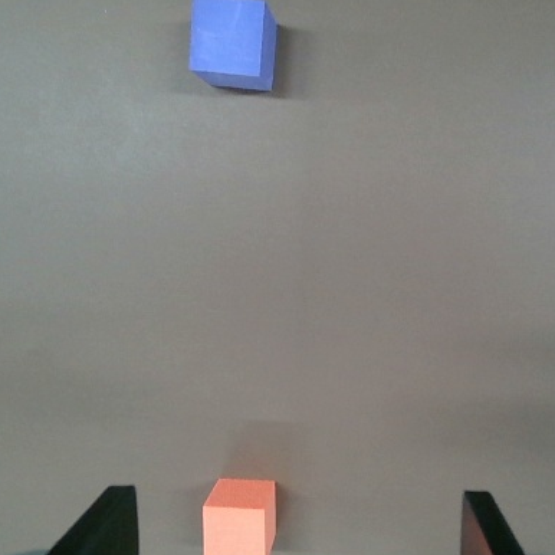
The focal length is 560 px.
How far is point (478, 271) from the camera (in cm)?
53.7
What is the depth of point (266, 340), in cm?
55.7
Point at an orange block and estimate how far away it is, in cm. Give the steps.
Position in the image: (239, 524)
Endpoints: (203, 523), (276, 523)
Span in pixels = 276 - 203 = 73 px
True span ~ 7.3 cm
Distance = focal length * true span / span in pixels = 560 * 7.3 / 73 = 56.0 cm
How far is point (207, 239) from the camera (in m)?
0.543
